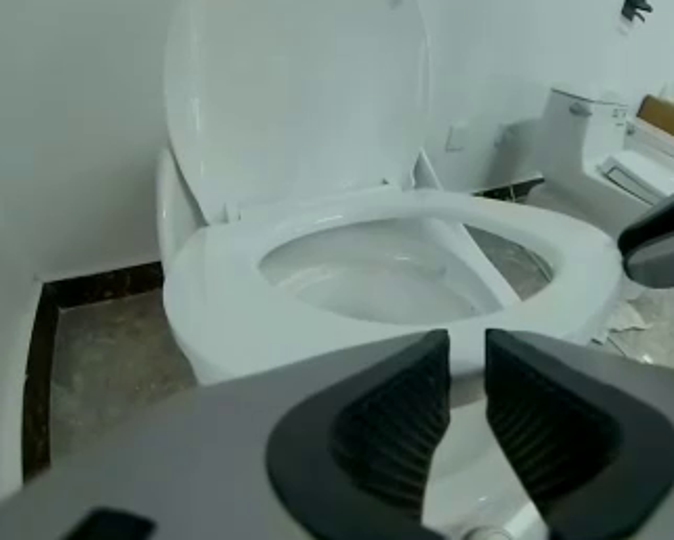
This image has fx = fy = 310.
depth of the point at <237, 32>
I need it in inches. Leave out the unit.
13.0

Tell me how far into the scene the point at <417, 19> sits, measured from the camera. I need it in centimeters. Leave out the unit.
36.9

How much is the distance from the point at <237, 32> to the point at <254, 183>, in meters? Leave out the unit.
0.191

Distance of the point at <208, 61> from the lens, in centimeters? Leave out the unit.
33.7

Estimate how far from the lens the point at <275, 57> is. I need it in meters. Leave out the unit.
0.363

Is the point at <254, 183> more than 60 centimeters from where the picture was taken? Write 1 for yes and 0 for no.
0

